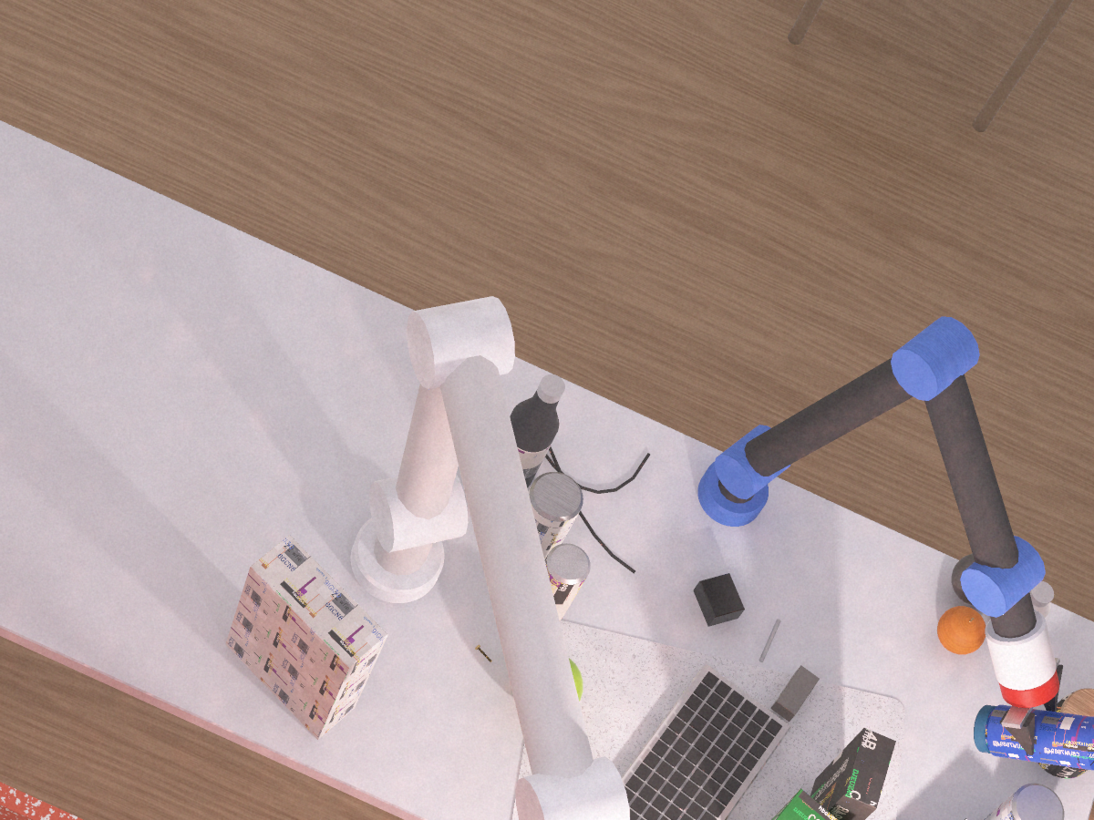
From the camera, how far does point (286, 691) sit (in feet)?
9.82

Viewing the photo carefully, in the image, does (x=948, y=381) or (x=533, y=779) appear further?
(x=948, y=381)

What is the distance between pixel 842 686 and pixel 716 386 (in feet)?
4.21

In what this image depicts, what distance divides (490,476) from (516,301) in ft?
5.71

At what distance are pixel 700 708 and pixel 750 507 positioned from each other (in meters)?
0.28

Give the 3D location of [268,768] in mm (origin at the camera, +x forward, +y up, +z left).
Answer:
(3927, -543, 422)

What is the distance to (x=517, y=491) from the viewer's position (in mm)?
2694

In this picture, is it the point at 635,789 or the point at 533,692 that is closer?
the point at 533,692

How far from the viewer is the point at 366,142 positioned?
4.49 m

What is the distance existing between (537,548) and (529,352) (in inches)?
67.09

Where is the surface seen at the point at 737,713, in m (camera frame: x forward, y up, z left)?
(3.136, -0.368, -0.231)

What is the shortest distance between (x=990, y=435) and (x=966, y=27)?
87.9cm

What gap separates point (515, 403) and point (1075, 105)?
2.00 metres

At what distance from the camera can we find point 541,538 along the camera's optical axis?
3130 mm

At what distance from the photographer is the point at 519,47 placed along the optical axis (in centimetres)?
466.2

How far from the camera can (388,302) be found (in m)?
3.31

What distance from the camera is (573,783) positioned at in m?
2.61

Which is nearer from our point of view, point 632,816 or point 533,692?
point 533,692

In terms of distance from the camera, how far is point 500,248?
14.618ft

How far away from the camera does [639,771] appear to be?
3.07 m

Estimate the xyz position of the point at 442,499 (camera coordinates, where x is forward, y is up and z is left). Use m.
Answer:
(2.953, -0.102, 0.119)

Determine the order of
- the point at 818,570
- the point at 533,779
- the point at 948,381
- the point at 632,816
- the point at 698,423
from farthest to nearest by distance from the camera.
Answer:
the point at 698,423
the point at 818,570
the point at 632,816
the point at 948,381
the point at 533,779

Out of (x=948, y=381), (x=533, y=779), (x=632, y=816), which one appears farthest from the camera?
(x=632, y=816)
